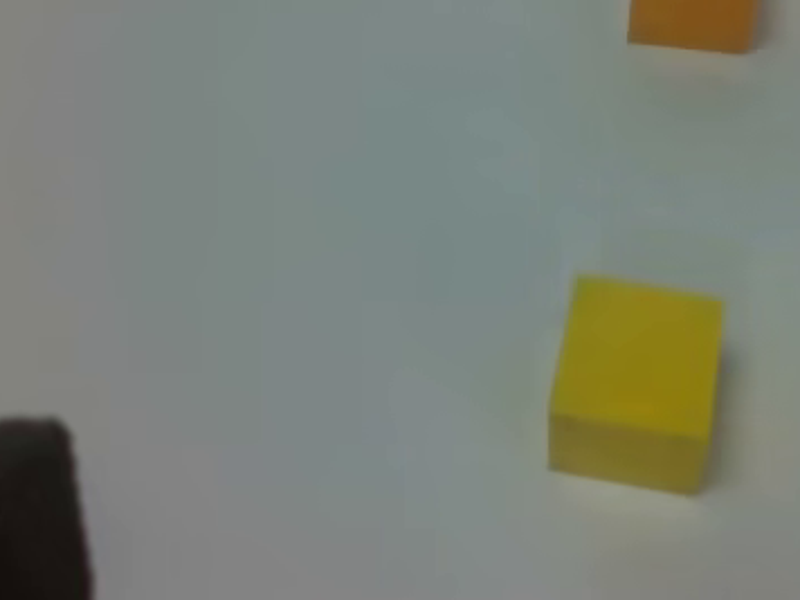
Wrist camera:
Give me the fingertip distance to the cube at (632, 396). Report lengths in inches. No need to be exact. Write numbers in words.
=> nine inches
